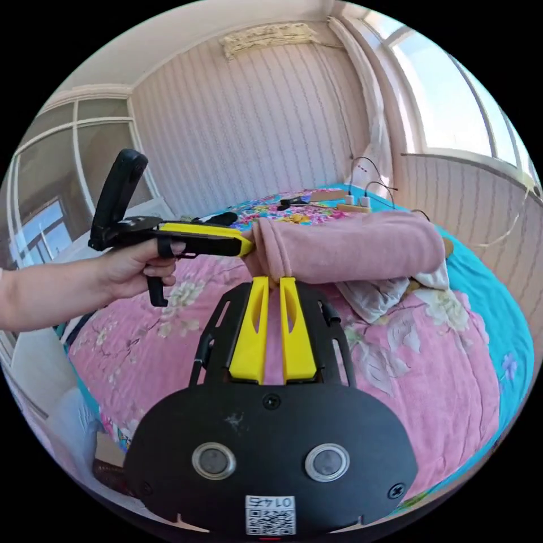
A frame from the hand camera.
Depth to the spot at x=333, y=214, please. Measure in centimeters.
85.3
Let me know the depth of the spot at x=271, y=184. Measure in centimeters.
167.1
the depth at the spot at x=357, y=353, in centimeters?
22.5
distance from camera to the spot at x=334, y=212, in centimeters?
86.3
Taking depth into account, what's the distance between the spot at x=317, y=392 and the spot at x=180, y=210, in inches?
99.6
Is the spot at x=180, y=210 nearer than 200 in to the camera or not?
Yes.
